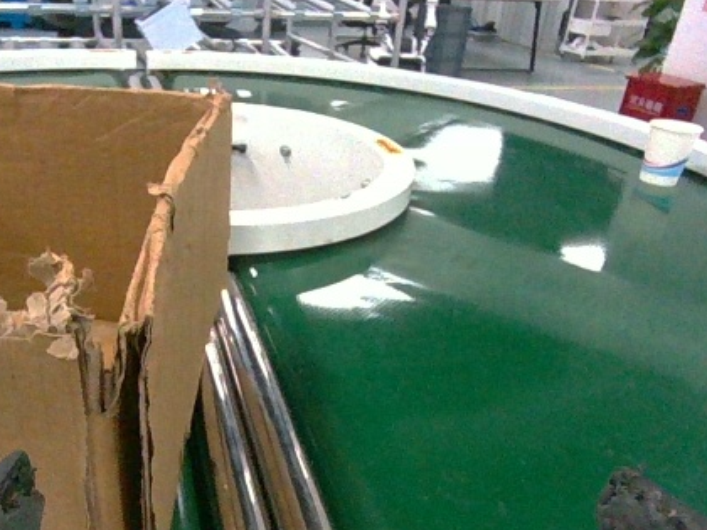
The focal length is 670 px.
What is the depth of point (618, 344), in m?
0.61
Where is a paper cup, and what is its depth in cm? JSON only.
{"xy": [670, 148], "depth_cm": 98.2}
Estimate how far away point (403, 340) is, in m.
0.59
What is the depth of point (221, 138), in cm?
42.2
